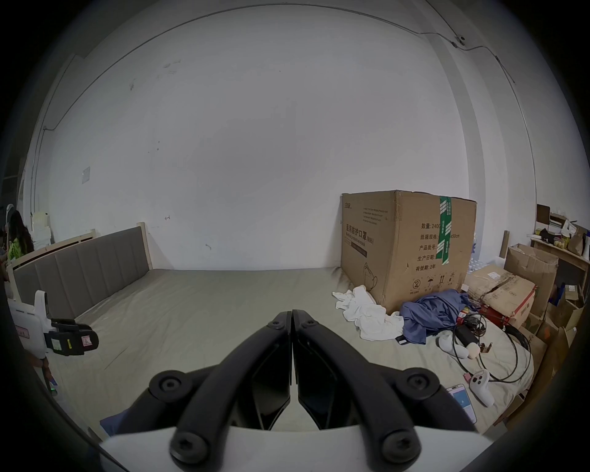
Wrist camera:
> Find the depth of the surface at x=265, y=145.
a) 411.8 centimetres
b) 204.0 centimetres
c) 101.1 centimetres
c
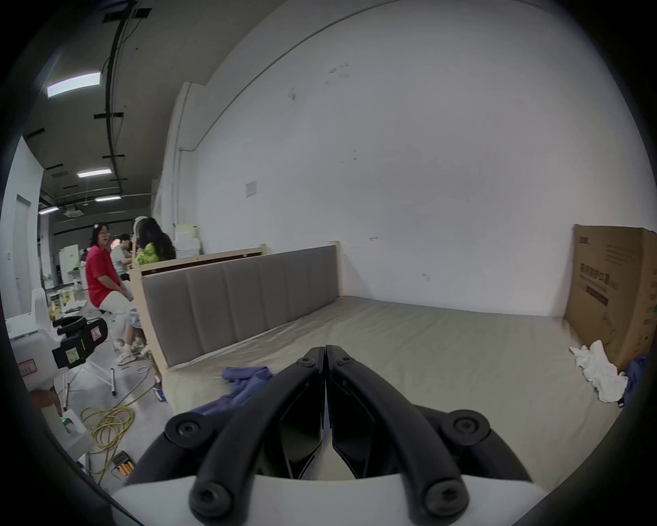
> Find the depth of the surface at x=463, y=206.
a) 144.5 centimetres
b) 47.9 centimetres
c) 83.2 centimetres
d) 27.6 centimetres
c
